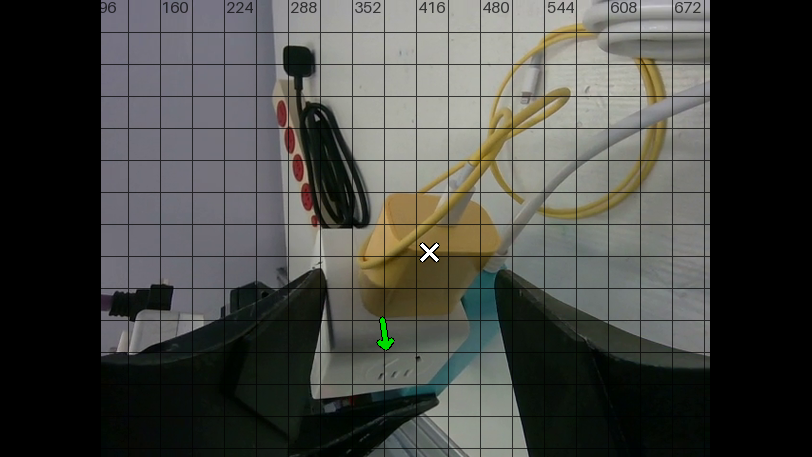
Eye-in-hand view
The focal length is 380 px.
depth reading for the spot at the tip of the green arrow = 5.7 inches
